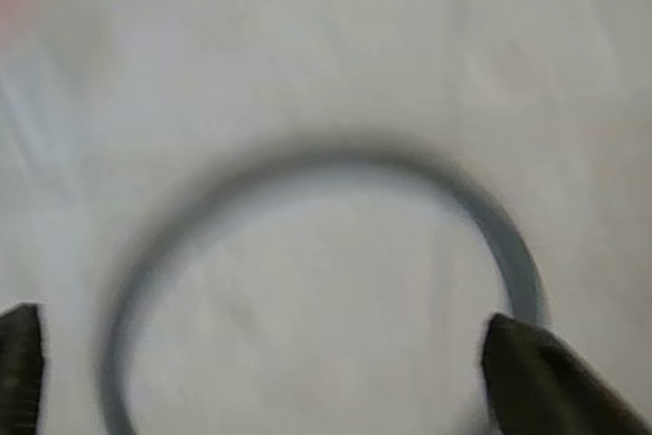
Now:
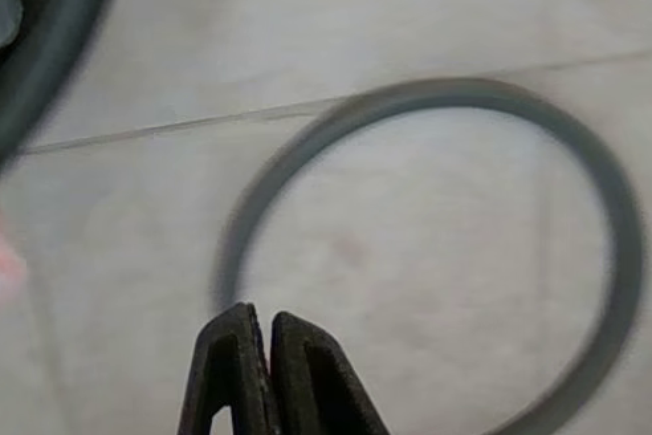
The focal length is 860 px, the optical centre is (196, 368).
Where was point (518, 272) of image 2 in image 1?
[414, 333]
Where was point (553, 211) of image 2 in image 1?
[449, 272]
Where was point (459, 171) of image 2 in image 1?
[355, 231]
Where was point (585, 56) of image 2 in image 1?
[485, 116]
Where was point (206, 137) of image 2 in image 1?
[83, 192]
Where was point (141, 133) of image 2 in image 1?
[9, 186]
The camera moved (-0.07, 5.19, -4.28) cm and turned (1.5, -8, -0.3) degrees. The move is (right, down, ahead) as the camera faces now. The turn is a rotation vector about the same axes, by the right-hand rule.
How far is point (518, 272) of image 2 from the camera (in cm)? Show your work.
Match in image 1: (414, 333)
Lens distortion: small
Without the rotation = (414, 333) rotated by (-1.5, 8, 0.3) degrees = (547, 356)
Parallax in y = 356 − 272 = 84 px
Pixels from centre = 356 − 368 = -12 px
Depth = (focal length × move down − pixels from centre × move ahead) ÷ parallax = (860 × 5.19 − (-12) × (-4.28)) ÷ 84 = (4463.4 − 51.36) ÷ 84 = 4412.04 ÷ 84 = 52.5 cm
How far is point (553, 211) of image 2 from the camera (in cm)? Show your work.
Match in image 1: (449, 272)
Lens distortion: small
Without the rotation = (449, 272) rotated by (-1.5, 8, 0.3) degrees = (586, 292)
Parallax in y = 292 − 211 = 81 px
Pixels from centre = 292 − 368 = -76 px
Depth = (focal length × move down − pixels from centre × move ahead) ÷ parallax = (860 × 5.19 − (-76) × (-4.28)) ÷ 81 = (4463.4 − 325.28) ÷ 81 = 4138.12 ÷ 81 = 51.1 cm
